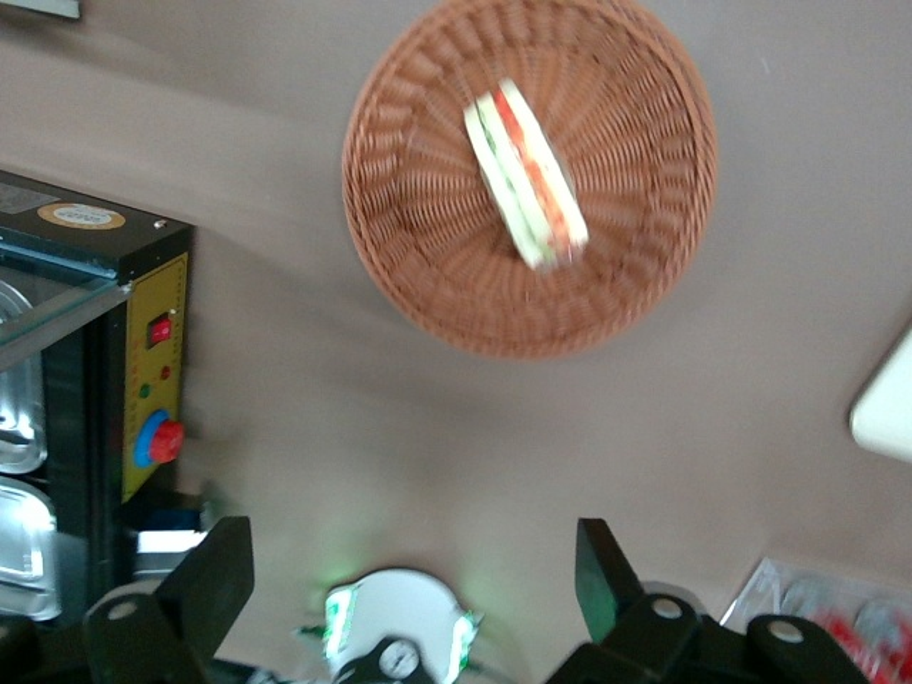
<question>Does the basket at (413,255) lie closer than 20cm to the tips of the claw? Return JSON.</question>
<answer>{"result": false}</answer>
<question>Work out how much the end effector should move sideways and vertically to point at the sandwich. Give it in centimeters. Return JSON. Positive means right and up.</question>
<answer>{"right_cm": 6.1, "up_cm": 13.7}</answer>
<question>What's the approach-axis offset to the sandwich from the fingertips, in centimeters? Return JSON.</question>
<answer>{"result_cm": 25.8}</answer>
